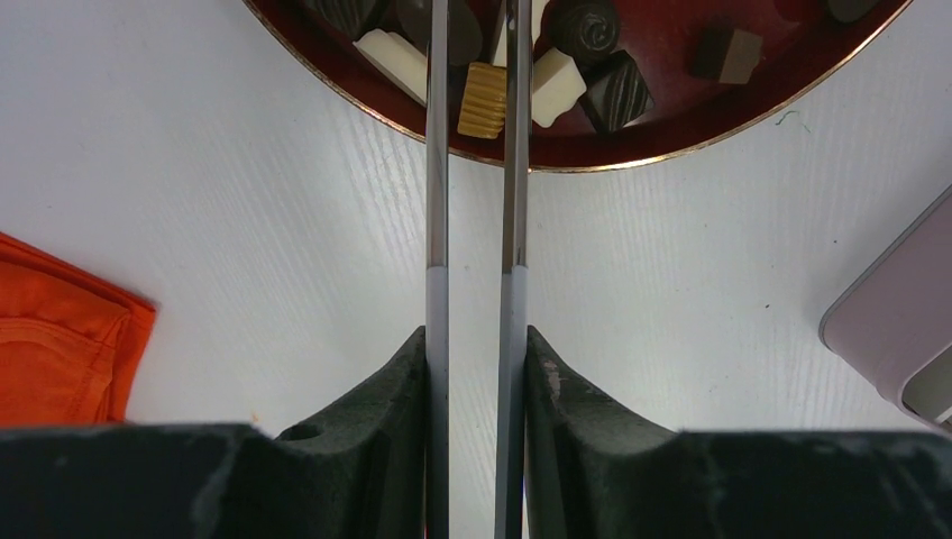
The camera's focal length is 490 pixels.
For the orange cloth located at (74, 322) to end up at the red plate located at (702, 111), does it shift right or left?
Answer: Right.
In image coordinates, must the red plate located at (702, 111) move up or down to reach the orange cloth located at (74, 322)?
Answer: Down.
